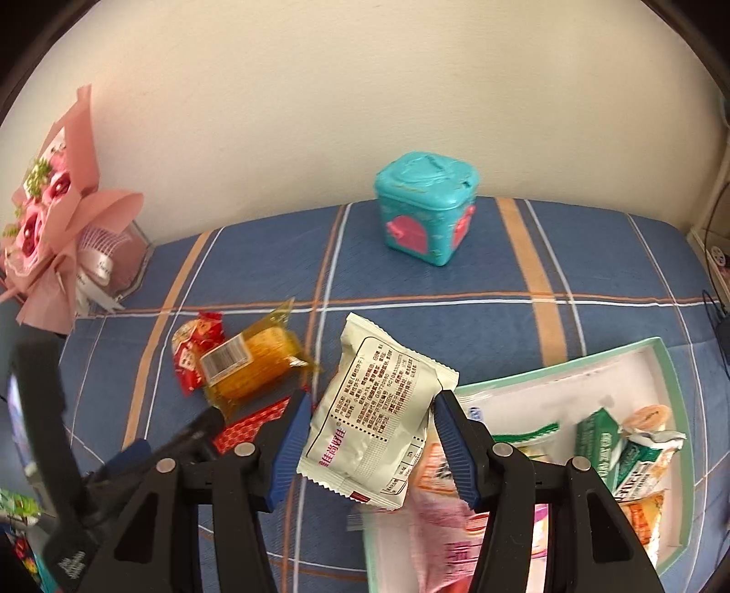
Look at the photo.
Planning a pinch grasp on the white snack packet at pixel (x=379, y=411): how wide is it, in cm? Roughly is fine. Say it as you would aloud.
five centimetres

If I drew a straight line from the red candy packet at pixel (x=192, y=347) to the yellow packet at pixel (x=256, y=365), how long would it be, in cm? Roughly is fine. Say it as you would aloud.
eight centimetres

